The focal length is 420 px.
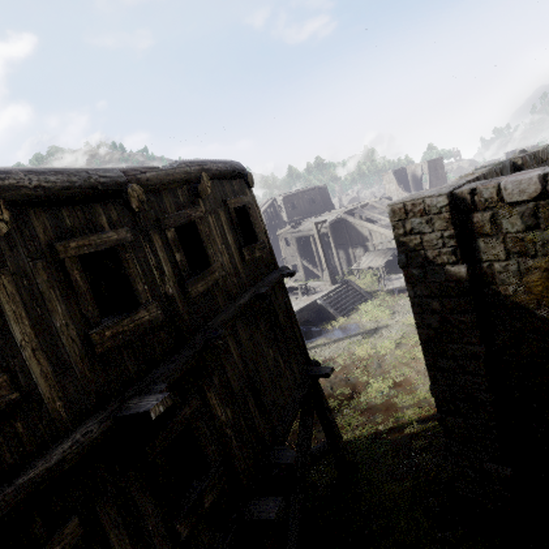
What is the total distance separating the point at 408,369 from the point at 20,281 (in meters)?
17.3

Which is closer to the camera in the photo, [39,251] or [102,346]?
[39,251]

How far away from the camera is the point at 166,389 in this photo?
5538 mm

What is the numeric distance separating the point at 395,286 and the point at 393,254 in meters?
6.44

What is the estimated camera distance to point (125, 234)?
6.07 m

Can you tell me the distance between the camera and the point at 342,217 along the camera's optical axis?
38277mm

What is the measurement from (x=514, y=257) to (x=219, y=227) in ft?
18.4

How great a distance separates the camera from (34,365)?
4.49 metres

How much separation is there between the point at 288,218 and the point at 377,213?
12954 millimetres

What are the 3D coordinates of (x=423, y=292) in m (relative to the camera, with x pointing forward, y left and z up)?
(8.35, -3.04, -0.37)

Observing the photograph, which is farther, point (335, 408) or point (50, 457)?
point (335, 408)

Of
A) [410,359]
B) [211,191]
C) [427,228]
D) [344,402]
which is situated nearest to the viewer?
[427,228]

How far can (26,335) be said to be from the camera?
451 cm

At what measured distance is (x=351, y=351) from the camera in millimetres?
21691

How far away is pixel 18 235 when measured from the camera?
15.4 feet

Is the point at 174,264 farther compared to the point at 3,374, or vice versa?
the point at 174,264

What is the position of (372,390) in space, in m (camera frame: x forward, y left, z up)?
(17.84, -4.22, -4.98)

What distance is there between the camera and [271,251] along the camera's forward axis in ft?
35.3

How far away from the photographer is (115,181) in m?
6.17

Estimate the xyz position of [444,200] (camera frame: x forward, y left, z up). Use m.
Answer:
(7.43, -3.10, 1.36)

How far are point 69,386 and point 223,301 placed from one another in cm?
364

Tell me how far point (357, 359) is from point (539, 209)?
14945 millimetres

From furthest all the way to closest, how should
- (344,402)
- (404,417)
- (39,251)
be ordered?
(344,402) > (404,417) > (39,251)
